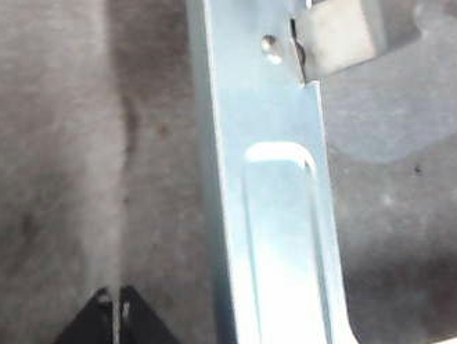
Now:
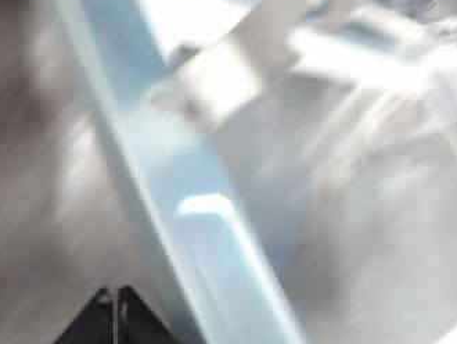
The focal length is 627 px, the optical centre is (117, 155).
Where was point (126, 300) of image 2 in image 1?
on the gripper
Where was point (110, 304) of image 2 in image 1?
on the gripper
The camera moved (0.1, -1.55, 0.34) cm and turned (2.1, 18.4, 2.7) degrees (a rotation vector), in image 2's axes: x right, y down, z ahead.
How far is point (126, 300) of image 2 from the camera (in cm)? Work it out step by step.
In image 1: it moves with the camera, so can't triangulate
Depth ≈ 11.2 cm
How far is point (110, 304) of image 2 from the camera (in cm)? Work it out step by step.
In image 1: it moves with the camera, so can't triangulate
Depth ≈ 11.3 cm
